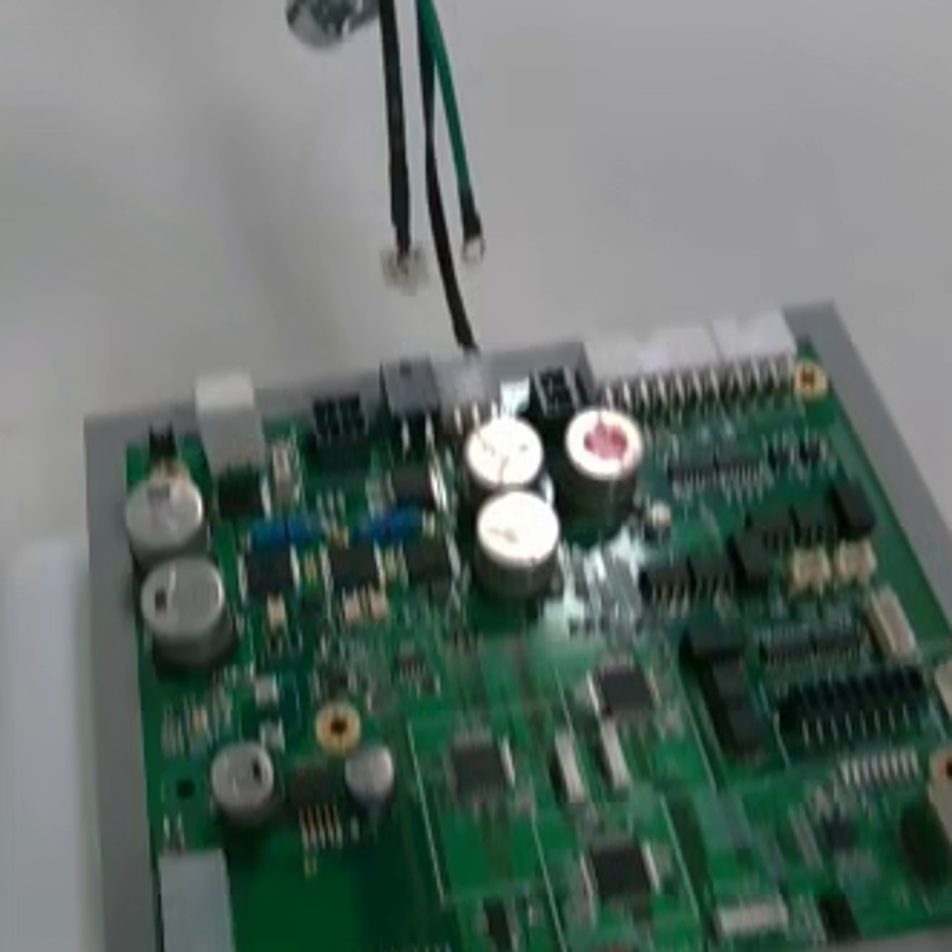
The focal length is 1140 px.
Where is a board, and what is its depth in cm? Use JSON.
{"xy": [749, 694], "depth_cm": 22.9}
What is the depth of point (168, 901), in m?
0.212
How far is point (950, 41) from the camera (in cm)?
57.4
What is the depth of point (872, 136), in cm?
53.9
